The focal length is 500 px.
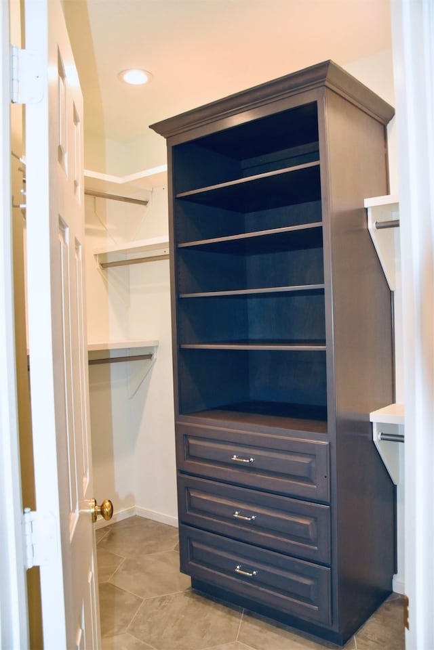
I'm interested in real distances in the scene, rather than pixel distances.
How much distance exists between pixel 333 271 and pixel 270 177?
1.68ft

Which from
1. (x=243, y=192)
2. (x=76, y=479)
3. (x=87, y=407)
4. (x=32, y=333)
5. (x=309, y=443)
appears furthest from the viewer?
(x=243, y=192)

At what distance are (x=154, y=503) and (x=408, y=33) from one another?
3165 mm

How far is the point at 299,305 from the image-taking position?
2.53 metres

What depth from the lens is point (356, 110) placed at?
2.08 metres

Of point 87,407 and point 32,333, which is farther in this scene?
point 87,407

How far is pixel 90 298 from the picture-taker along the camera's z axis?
3250 millimetres

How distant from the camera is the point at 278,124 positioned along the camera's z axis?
85.5 inches

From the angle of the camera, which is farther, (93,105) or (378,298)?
(93,105)

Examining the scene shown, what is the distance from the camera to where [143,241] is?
9.53 ft

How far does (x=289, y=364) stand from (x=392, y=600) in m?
1.18

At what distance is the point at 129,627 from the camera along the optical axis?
2150 mm

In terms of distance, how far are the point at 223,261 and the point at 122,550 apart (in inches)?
70.0

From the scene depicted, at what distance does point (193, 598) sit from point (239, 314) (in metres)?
1.43

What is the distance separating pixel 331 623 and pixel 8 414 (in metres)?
1.71

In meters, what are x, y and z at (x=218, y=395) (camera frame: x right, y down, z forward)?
(0.01, 0.36, 2.59)

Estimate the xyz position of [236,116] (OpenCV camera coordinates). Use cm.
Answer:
(8, -89, 213)

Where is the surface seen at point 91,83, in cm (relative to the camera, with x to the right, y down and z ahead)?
(-63, -121, 250)

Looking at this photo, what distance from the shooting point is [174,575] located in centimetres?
259

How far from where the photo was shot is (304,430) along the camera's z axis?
1.97 meters

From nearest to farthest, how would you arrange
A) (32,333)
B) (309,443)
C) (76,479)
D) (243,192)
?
(32,333) < (76,479) < (309,443) < (243,192)

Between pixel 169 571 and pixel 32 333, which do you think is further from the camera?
pixel 169 571

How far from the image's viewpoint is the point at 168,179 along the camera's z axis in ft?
7.91
